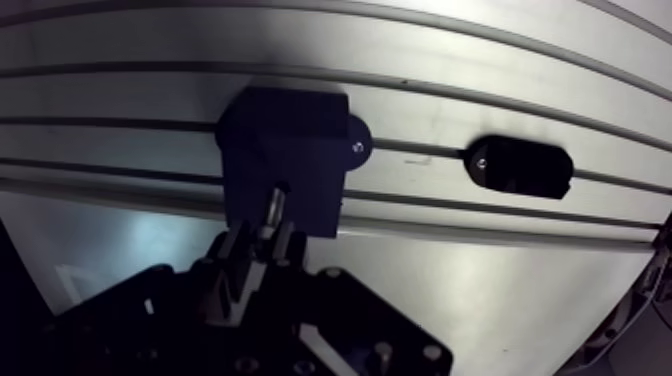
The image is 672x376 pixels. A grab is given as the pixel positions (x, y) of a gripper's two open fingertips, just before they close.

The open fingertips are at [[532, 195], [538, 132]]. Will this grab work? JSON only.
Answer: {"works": true}

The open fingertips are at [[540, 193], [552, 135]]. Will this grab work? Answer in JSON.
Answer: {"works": true}

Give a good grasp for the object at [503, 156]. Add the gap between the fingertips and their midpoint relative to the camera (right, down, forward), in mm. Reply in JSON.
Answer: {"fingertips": [[502, 204], [529, 122]], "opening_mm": 80, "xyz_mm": [150, -27, 287]}

